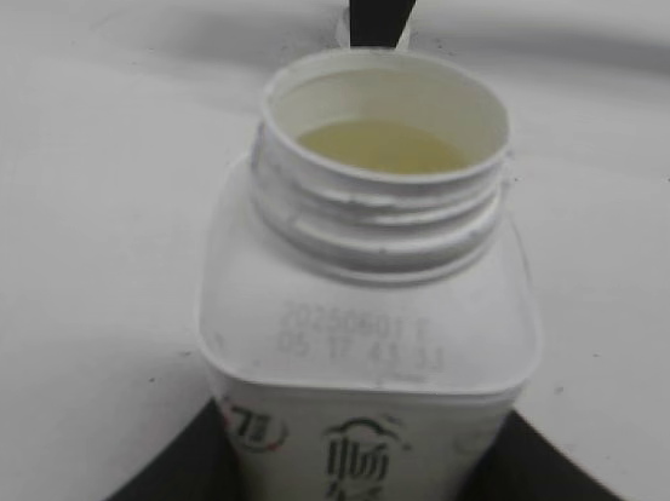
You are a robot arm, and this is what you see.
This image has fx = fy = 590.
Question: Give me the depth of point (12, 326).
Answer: 17.9 cm

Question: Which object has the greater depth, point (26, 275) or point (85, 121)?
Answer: point (85, 121)

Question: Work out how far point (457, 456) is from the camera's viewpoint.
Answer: 8.8 cm

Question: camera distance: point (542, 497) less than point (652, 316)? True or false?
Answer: true

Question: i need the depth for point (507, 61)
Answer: 32.5 cm

